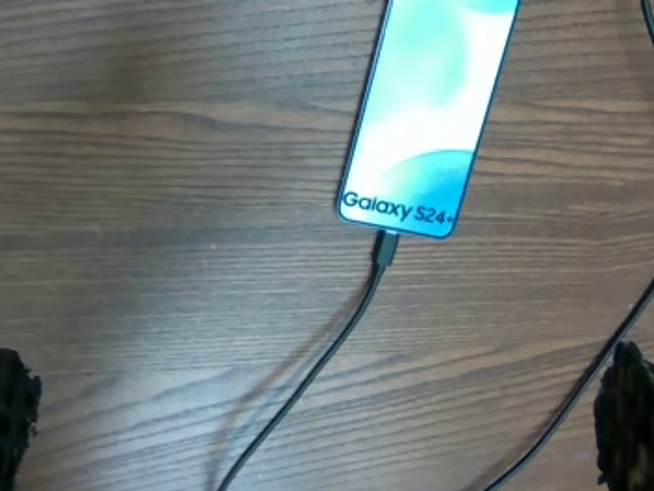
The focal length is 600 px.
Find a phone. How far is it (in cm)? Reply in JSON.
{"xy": [452, 12], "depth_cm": 34.0}
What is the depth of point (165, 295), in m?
0.357
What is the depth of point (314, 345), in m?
0.380
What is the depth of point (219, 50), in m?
0.332
